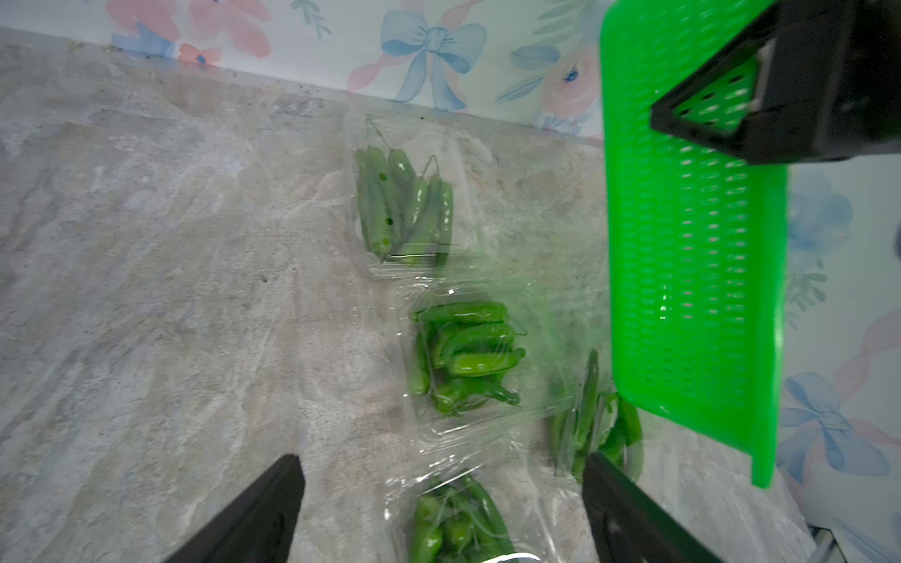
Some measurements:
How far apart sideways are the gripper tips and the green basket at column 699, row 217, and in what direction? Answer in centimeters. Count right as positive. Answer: 16.7
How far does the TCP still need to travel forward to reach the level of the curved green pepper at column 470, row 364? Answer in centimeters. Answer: 16.4
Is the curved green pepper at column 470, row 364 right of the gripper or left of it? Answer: right
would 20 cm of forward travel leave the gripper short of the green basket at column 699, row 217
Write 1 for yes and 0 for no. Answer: 0
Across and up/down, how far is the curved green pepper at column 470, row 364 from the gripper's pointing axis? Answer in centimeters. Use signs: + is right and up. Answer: [2.5, -10.1]
